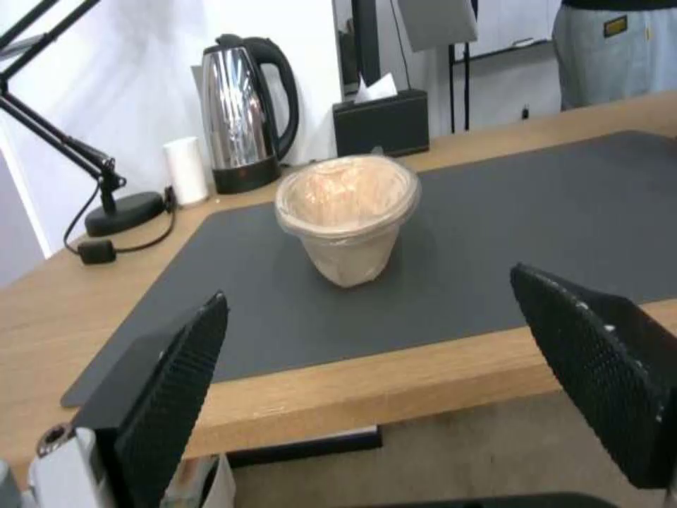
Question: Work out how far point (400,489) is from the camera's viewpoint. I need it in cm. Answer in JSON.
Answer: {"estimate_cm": 107.5}

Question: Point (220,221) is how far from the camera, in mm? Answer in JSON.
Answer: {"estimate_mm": 592}

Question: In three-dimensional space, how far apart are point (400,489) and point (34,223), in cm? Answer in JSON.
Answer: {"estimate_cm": 118.8}

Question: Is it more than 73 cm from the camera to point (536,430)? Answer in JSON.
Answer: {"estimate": true}

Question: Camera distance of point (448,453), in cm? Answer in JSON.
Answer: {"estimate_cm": 114.9}

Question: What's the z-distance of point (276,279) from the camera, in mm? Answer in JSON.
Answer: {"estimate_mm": 386}

